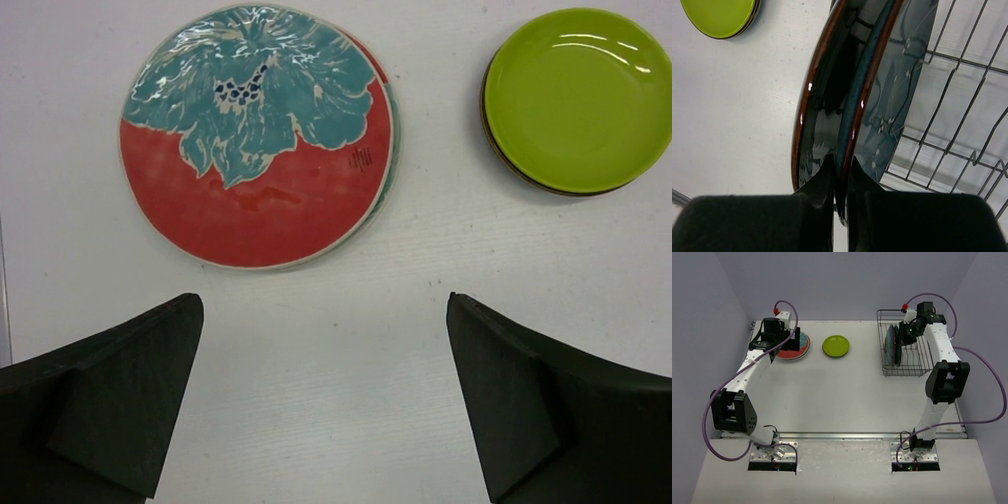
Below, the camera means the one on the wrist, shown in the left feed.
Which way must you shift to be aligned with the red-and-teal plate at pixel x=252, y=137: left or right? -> left
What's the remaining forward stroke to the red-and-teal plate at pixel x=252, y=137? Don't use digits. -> twenty centimetres
